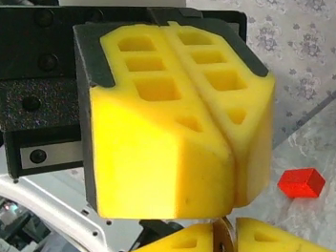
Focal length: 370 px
Taking its longest dimension, the small red block at pixel (x=301, y=182) measures about 0.067 m.
The physical width of the small red block at pixel (x=301, y=182) comes out to 0.042 m.
The distance from the camera to the small red block at pixel (x=301, y=182) is 0.518 m.
